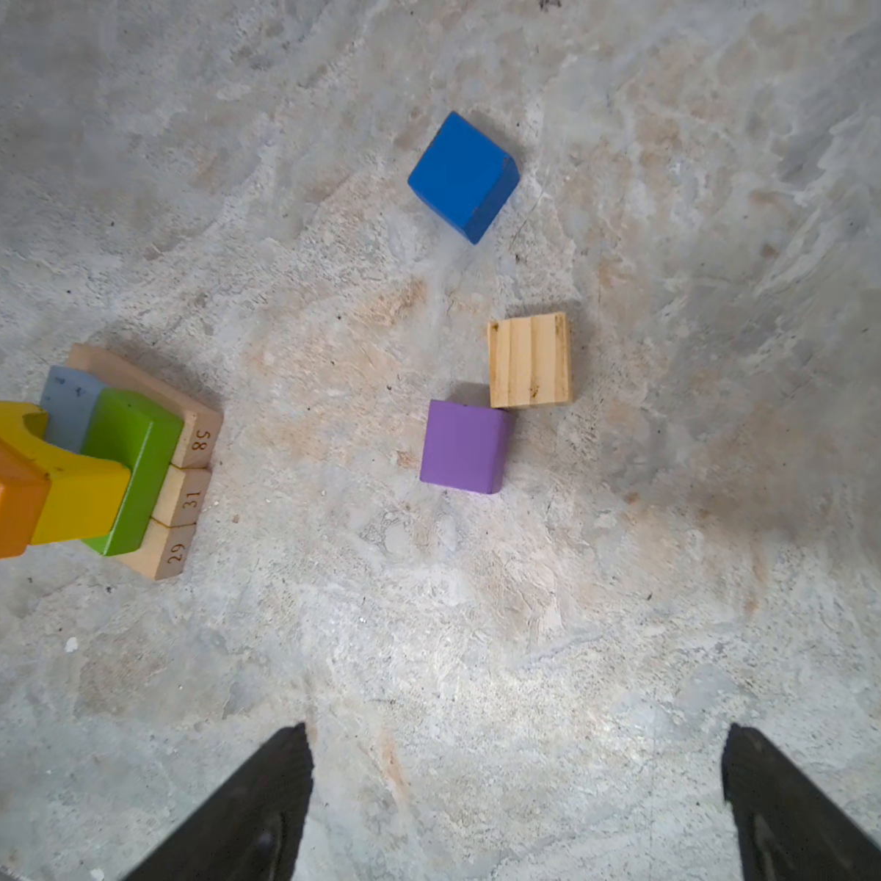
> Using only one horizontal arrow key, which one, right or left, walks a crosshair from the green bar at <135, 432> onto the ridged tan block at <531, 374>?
right
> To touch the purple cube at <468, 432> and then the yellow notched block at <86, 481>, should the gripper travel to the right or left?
left
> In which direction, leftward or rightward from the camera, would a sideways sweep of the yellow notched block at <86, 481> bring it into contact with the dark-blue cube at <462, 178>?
rightward
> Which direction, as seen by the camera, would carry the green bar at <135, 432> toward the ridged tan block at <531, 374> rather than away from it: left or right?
right
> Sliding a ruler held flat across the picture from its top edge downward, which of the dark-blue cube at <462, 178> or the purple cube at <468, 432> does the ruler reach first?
the dark-blue cube
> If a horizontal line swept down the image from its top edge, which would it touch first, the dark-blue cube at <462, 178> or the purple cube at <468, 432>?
the dark-blue cube
